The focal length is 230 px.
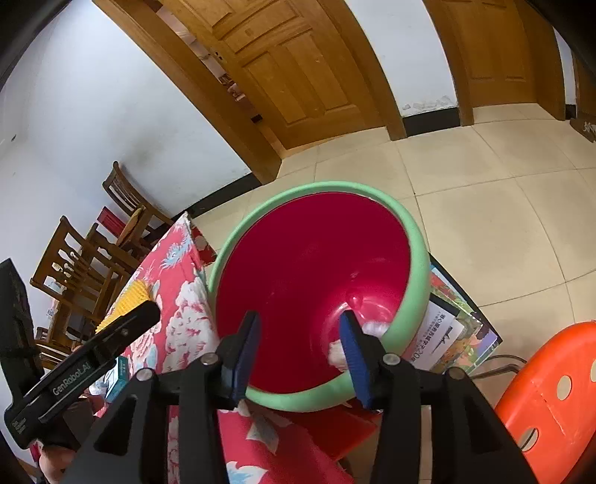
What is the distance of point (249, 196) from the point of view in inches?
60.40

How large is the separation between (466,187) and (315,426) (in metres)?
0.958

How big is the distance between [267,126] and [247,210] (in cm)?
71.8

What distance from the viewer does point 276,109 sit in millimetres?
1325

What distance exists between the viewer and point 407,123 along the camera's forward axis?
96.8 cm

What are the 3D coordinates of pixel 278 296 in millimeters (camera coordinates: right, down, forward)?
(-33, 61, 362)

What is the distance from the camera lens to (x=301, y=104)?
1247 millimetres

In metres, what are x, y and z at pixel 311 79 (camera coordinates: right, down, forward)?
(0.075, -1.083, 1.065)

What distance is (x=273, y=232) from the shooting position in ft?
1.016

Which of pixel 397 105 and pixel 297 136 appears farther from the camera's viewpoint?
pixel 297 136

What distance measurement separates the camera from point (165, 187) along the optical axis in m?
1.589

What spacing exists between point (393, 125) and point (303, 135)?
68.3cm

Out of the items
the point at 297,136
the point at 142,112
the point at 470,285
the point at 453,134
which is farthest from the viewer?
the point at 297,136

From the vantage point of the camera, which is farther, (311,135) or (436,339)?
(311,135)

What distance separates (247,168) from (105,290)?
118.5 cm

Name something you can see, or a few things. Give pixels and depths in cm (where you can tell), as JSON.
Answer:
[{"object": "orange stool", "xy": [551, 394]}, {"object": "basin", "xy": [409, 241], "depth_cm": 15.9}, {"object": "crumpled white paper wad", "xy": [336, 354], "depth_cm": 34.3}]

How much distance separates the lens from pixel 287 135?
4.912ft

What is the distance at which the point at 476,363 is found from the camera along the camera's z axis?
258mm
